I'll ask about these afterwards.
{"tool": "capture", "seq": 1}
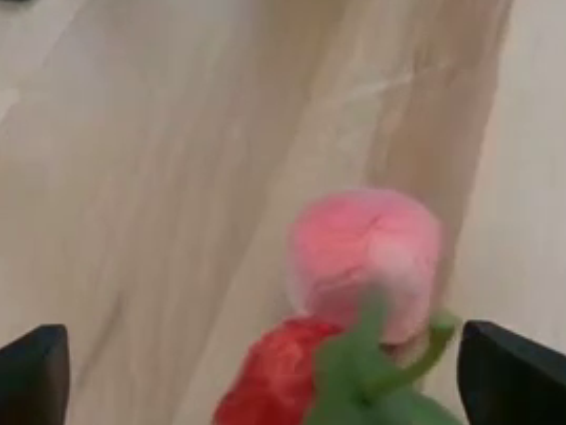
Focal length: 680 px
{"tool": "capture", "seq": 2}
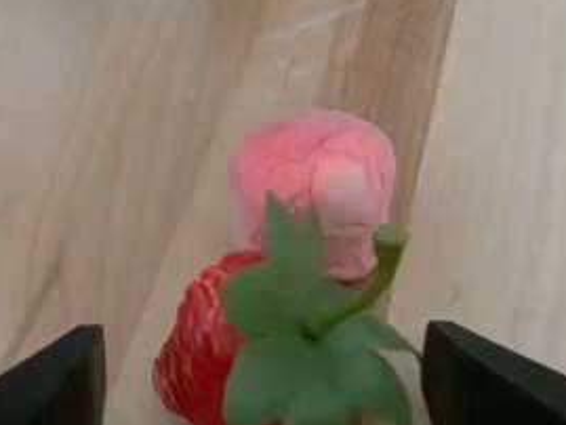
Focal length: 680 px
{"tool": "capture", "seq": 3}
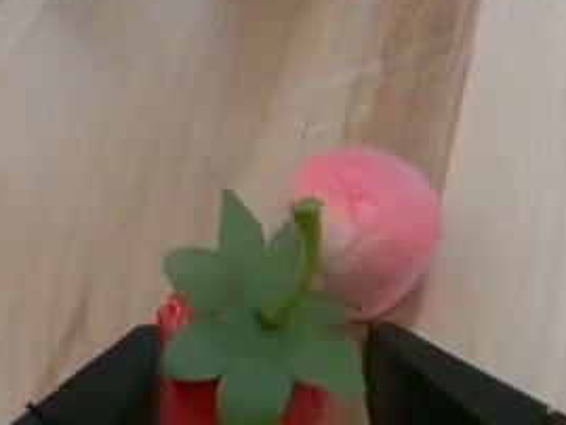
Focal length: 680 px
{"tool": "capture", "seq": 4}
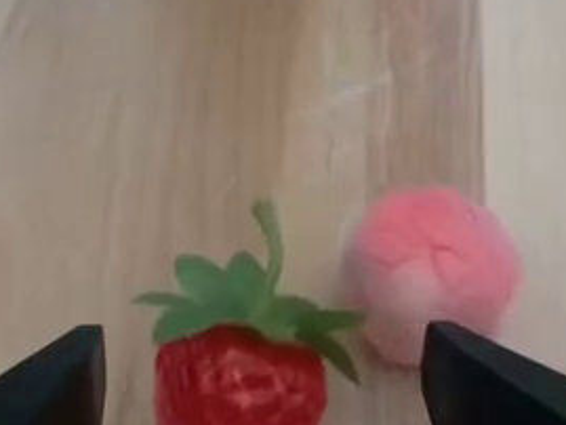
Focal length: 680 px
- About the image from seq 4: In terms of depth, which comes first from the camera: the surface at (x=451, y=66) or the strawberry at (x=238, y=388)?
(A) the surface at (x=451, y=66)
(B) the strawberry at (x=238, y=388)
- B
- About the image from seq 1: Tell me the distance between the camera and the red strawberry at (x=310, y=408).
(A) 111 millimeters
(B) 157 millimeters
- A
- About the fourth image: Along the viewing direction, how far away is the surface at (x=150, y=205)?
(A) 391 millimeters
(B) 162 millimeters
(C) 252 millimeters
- B
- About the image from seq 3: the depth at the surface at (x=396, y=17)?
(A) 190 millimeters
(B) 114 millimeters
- A
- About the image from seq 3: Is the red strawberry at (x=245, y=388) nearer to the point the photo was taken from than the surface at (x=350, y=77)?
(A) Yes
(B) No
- A
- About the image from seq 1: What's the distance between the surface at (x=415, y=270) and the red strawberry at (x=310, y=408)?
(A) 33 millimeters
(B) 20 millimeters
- A
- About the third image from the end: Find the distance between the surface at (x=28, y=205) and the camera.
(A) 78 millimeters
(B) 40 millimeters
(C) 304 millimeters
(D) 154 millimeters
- D
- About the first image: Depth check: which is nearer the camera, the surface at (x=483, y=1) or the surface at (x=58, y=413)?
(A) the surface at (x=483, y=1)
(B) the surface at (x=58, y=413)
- B
